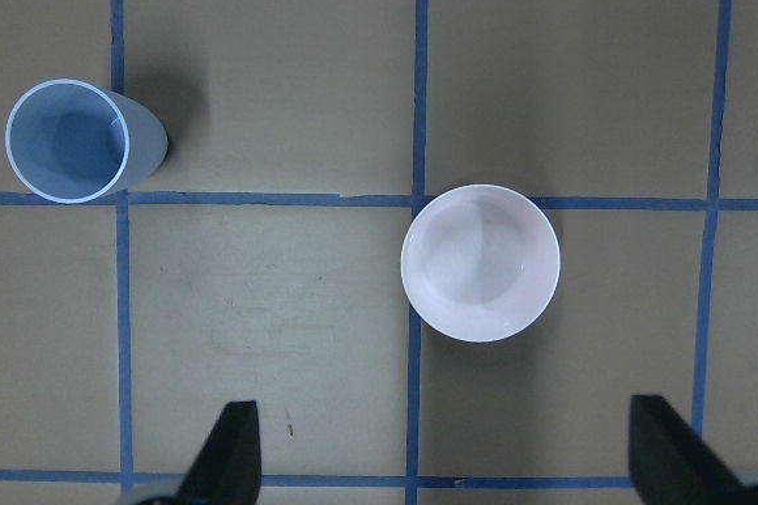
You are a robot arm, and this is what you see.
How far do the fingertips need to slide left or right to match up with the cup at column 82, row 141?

253 millimeters to the left

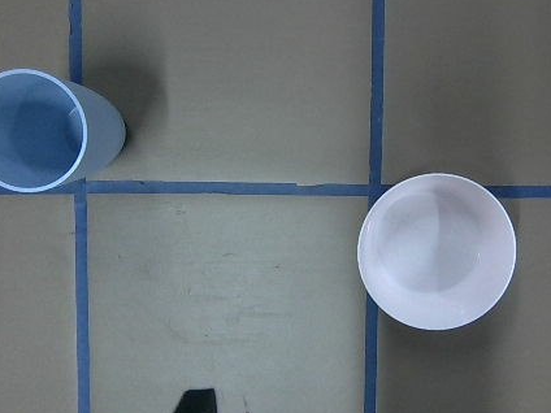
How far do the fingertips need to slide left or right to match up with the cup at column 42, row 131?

254 millimeters to the left

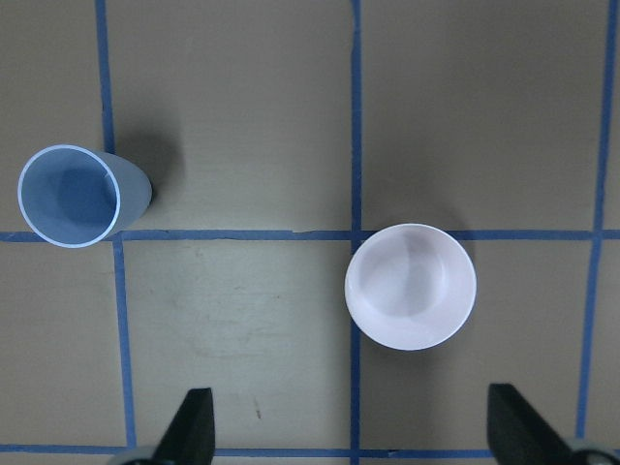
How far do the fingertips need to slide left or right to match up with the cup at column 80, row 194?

201 millimeters to the left

